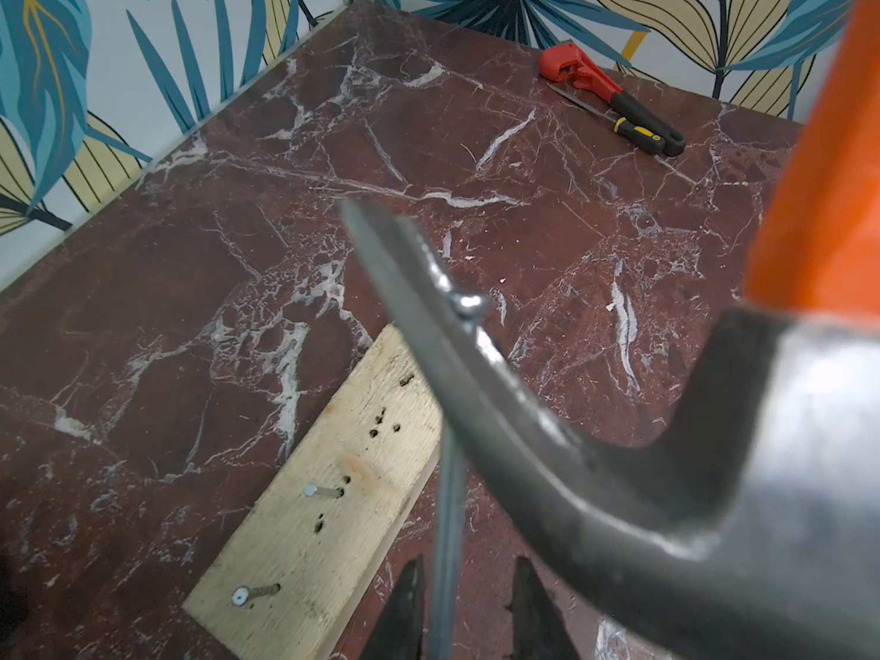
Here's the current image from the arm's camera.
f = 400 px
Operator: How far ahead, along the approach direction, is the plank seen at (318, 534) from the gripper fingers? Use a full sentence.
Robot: The plank seen at (318, 534) lies ahead of the gripper tips, along the gripper axis, by 10.2 cm.
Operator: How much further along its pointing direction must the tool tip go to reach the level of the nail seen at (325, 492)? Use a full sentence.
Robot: Only counting the approach direction, the nail seen at (325, 492) is forward of the fingertip plane by 12.0 cm.
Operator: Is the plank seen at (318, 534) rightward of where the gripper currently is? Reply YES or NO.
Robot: NO
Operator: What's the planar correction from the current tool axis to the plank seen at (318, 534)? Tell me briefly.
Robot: Move 8.8 cm to the left and 11.1 cm down.
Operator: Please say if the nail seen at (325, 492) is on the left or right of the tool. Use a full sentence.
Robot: From the hand's current position, the nail seen at (325, 492) is to the left.
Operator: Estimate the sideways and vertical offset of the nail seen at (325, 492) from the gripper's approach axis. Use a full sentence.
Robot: The gripper should go 8.7 cm to the left and 9.8 cm down.
